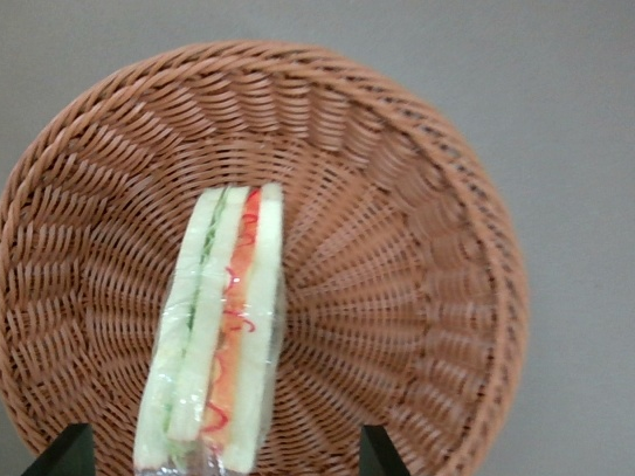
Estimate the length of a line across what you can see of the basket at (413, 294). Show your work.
Actual size ≈ 29.0 cm
Opposite edges: (21, 436), (479, 165)
Size in the image = √((479 − 21)² + (436 − 165)²) = 532 px
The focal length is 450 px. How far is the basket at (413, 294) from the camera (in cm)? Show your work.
Distance = focal length × actual size / size in the image = 450 × 29.0 / 532 = 24.5 cm
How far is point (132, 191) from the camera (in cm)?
27.4
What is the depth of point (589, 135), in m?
0.26
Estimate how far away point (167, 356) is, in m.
0.19
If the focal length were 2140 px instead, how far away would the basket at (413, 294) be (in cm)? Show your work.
Distance = focal length × actual size / size in the image = 2140 × 29.0 / 532 = 116.7 cm
